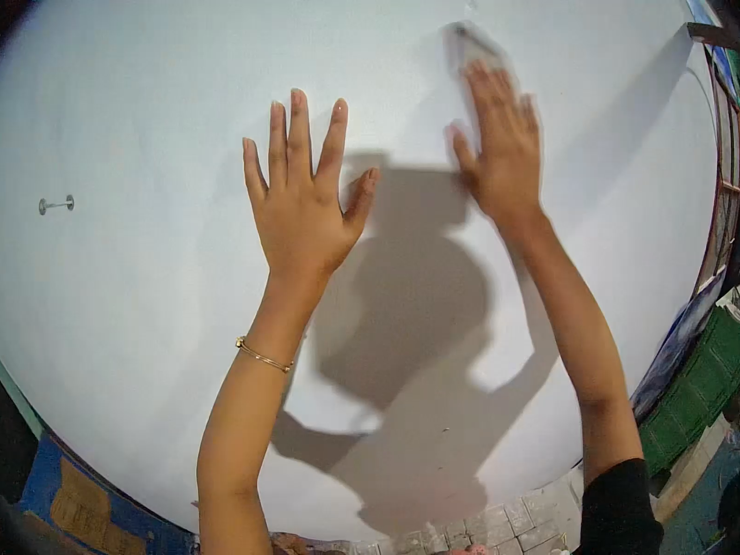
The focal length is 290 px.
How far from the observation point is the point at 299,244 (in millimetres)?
228

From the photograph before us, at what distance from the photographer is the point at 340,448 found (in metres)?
0.439

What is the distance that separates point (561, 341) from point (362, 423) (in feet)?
1.048

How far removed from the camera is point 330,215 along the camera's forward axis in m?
0.231

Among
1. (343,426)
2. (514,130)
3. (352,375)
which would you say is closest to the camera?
(514,130)

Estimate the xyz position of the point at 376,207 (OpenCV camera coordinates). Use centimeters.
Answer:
(0.6, -6.5, 26.0)

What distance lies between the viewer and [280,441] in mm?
410

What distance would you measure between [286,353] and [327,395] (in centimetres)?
17.4

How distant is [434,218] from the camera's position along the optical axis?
269mm

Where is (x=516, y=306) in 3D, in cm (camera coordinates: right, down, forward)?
(19.4, 3.8, 33.8)

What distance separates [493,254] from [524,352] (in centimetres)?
20.5

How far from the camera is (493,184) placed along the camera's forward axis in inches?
9.03

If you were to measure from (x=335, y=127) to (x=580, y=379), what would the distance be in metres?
0.355

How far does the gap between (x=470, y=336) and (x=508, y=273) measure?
9.9 cm

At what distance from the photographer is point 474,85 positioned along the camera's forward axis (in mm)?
201

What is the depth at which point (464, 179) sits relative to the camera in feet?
0.838

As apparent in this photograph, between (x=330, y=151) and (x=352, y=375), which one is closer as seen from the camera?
(x=330, y=151)

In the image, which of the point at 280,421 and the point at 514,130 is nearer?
the point at 514,130

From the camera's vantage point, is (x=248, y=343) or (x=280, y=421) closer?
(x=248, y=343)

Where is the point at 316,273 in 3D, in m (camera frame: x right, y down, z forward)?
(-0.045, -0.003, 0.235)

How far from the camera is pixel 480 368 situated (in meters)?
0.388

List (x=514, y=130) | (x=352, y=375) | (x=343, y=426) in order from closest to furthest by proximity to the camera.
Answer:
(x=514, y=130) → (x=352, y=375) → (x=343, y=426)

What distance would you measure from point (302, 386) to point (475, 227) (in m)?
0.294
